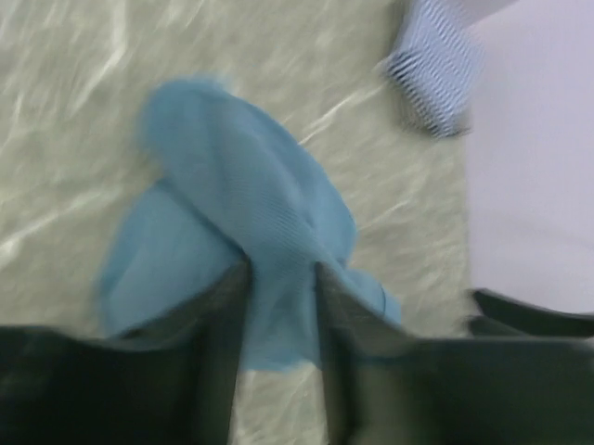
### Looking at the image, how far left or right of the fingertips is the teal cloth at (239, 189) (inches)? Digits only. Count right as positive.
-0.8

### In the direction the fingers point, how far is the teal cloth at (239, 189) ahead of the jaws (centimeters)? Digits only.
3.5

